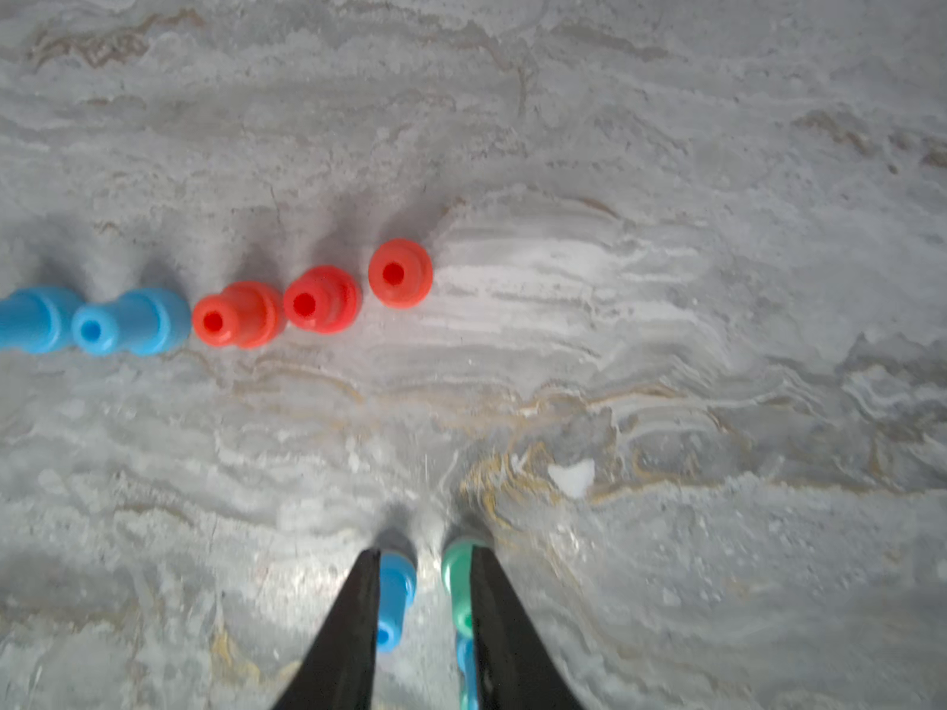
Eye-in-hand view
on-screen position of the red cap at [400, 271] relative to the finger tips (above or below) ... above
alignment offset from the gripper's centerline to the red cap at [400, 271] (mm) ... left 11 and up 47
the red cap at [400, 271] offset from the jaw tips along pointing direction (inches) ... 2.9
